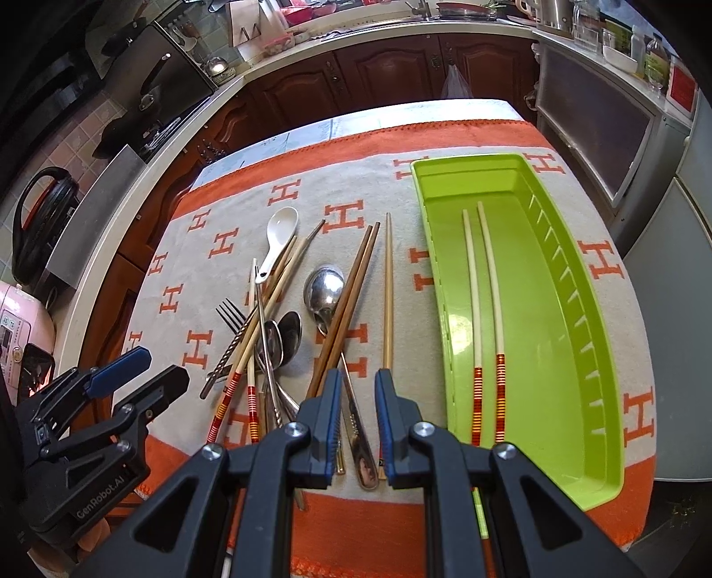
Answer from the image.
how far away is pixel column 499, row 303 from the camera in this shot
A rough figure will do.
19 cm.

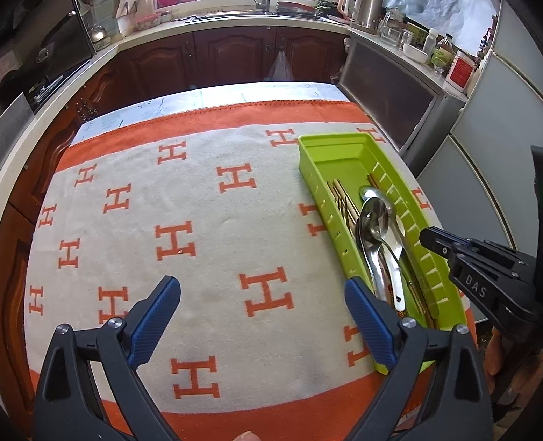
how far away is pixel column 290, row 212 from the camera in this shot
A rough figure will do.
25 cm.

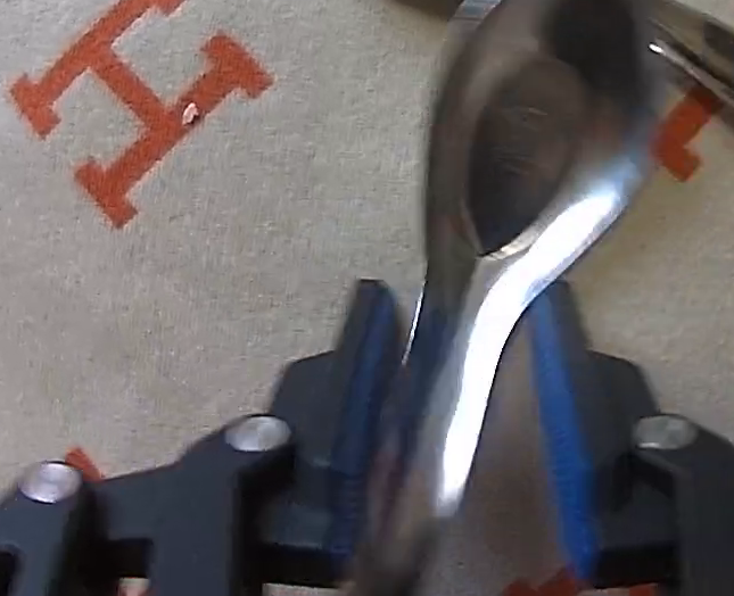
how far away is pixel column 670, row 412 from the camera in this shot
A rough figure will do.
13 cm.

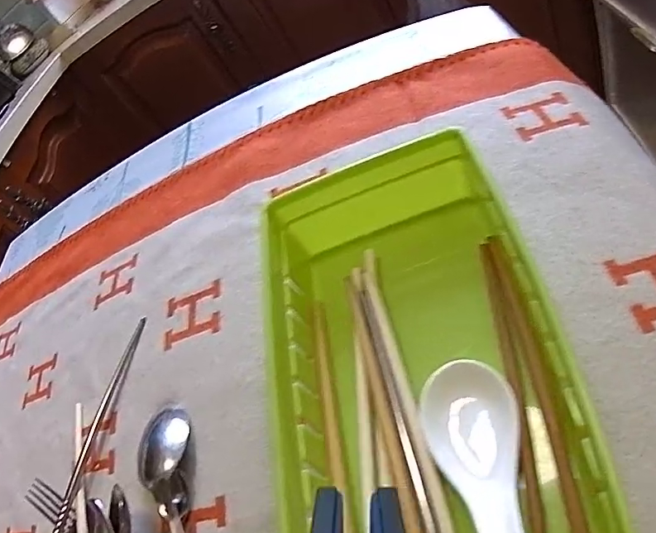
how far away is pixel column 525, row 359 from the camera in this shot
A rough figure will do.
21 cm.

